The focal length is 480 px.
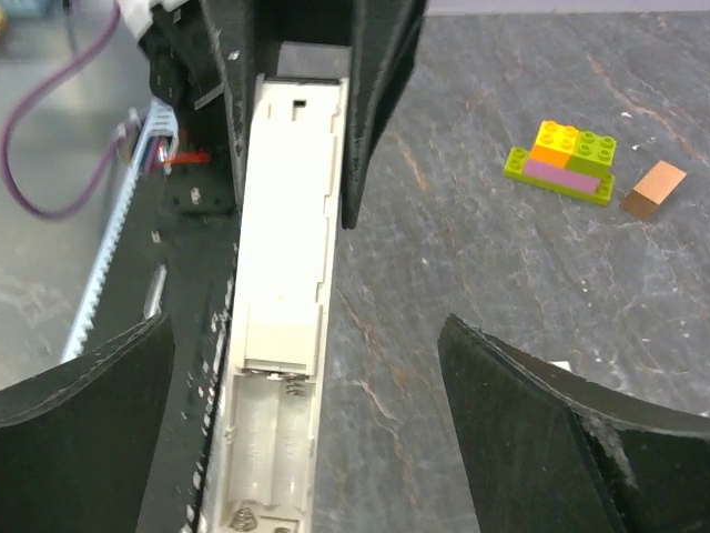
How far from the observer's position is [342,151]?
0.153 meters

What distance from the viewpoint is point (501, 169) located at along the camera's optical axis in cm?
48.0

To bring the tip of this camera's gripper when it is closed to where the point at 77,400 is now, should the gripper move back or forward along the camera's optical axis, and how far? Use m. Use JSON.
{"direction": "back", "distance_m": 0.066}

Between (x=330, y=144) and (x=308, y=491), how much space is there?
0.104 m

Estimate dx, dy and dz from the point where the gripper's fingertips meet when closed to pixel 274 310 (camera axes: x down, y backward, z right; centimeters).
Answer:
(-0.4, 0.7, -0.9)

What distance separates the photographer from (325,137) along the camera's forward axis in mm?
147

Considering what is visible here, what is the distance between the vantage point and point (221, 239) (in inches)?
16.77

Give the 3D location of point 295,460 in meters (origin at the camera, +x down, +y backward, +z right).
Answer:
(0.057, -0.140, -0.018)

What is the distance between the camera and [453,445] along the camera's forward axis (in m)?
0.343

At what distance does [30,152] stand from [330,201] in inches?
19.10

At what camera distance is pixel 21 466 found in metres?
0.066

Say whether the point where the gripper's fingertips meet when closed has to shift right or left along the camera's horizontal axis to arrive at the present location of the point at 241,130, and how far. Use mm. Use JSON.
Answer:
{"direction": "left", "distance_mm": 21}

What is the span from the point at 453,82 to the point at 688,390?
1.213 feet

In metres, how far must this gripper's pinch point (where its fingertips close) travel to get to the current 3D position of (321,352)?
0.012

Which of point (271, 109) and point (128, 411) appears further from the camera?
point (271, 109)

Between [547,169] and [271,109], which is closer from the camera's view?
[271,109]

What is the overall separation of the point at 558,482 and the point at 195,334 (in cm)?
33.9

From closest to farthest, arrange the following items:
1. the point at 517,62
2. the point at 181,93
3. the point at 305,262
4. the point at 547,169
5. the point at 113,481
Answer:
the point at 113,481
the point at 305,262
the point at 181,93
the point at 547,169
the point at 517,62

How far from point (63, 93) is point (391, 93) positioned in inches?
20.13

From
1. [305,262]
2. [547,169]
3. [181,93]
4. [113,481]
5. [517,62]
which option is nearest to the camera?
[113,481]

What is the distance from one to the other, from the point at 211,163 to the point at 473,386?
40.3 cm

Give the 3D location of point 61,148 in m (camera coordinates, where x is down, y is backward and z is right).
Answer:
(-0.126, -0.482, -0.313)

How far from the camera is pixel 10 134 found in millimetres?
494

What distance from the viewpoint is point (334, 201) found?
14.7 centimetres

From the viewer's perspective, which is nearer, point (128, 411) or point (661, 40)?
point (128, 411)

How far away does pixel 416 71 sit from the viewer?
557 millimetres

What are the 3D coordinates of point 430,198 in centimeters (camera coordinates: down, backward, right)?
(-6.4, -46.0, 7.0)
